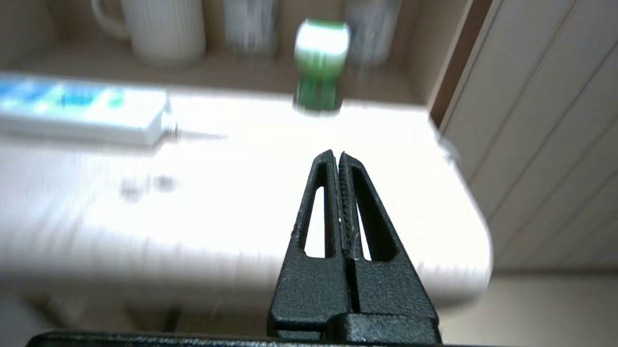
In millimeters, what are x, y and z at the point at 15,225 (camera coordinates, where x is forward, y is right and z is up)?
(213, -203, -35)

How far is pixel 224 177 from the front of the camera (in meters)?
0.268

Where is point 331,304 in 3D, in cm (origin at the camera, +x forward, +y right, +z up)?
(7.0, 0.5, -2.9)

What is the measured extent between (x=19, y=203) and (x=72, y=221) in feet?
0.159

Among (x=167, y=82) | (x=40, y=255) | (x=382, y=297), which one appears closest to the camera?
(x=382, y=297)

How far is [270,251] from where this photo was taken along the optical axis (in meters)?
0.209

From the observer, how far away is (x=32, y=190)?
23.4cm

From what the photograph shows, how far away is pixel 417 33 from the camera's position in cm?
38.7

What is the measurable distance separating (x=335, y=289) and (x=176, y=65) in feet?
1.312

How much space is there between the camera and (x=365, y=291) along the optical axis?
0.236 ft

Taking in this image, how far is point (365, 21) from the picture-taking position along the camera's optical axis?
359 mm

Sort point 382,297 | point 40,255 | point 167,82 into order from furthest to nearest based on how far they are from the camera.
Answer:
point 167,82 > point 40,255 > point 382,297

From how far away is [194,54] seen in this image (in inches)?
15.69

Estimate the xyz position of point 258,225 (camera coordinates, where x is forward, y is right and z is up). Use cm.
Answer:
(22.7, -3.8, -3.7)

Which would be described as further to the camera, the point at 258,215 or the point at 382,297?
the point at 258,215

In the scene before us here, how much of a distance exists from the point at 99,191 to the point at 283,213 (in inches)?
5.62

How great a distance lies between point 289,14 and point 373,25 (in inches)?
5.04

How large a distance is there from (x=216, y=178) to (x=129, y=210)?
0.070 m

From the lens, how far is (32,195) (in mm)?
232

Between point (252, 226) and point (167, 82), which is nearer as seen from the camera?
point (252, 226)

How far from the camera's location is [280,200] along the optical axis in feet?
0.819

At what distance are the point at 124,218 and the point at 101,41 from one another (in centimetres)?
34.7
